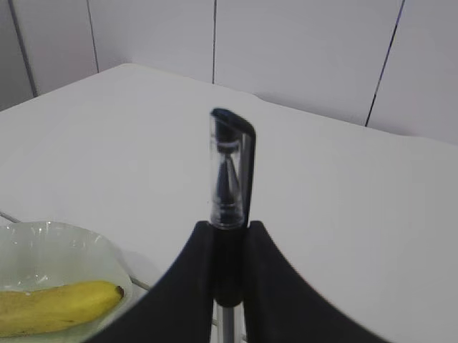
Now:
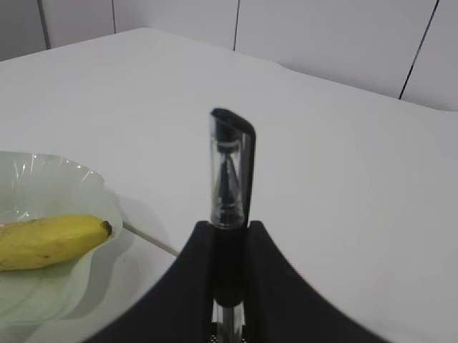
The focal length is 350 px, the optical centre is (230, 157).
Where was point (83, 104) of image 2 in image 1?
[78, 155]
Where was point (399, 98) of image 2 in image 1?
[365, 126]
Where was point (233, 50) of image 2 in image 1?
[212, 83]
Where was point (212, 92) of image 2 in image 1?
[197, 131]
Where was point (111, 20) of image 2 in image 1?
[92, 55]
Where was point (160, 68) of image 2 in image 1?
[146, 108]
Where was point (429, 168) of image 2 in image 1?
[391, 197]
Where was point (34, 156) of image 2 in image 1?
[48, 223]
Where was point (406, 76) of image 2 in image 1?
[369, 106]
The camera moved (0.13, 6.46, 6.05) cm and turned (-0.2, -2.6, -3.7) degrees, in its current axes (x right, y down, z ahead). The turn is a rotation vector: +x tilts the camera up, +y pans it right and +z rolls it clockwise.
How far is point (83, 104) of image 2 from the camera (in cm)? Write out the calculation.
Same point in image 1: (78, 155)
Lens distortion: small
With the camera's turn undone = (78, 155) rotated by (0.2, 2.6, 3.7) degrees = (97, 145)
Parallax in y = 145 - 104 = 41 px
Pixels from centre = 145 - 157 = -12 px
Depth = (focal length * move down - pixels from centre * move ahead) / parallax = (350 * 6.46 - (-12) * 6.05) / 41 = (2261 - (-72.6)) / 41 = 2333.6 / 41 = 56.9 cm
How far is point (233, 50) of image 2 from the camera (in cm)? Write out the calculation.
Same point in image 1: (212, 83)
Lens distortion: small
With the camera's turn undone = (212, 83) rotated by (0.2, 2.6, 3.7) degrees = (233, 81)
Parallax in y = 81 - 50 = 31 px
Pixels from centre = 81 - 157 = -76 px
Depth = (focal length * move down - pixels from centre * move ahead) / parallax = (350 * 6.46 - (-76) * 6.05) / 31 = (2261 - (-459.8)) / 31 = 2720.8 / 31 = 87.8 cm
